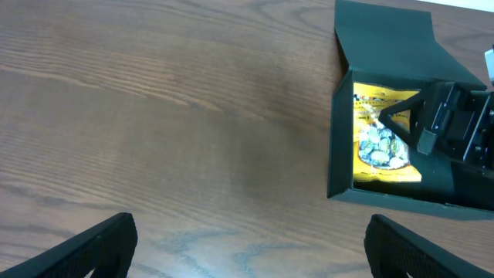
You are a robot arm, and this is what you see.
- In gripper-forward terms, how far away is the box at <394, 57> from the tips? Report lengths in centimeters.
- 36 cm along the approach axis.
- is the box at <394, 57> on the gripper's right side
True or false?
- true
